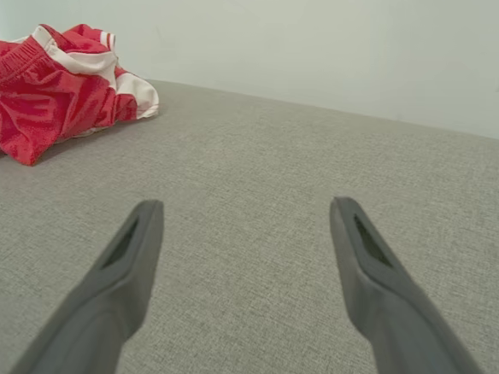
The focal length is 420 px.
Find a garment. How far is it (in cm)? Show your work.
Position in the image: (26, 93)
Opposite edges: (12, 42), (38, 157)
Size in pixels = sqrt((38 - 12)^2 + (157 - 42)^2) = 118 px
Real size ≈ 9.9 cm
Distance from the camera = focal length * real size / size in pixels = 420 * 9.9 / 118 = 35.2 cm
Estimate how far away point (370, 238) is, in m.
0.09
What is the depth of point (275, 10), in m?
0.64
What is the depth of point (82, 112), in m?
0.39
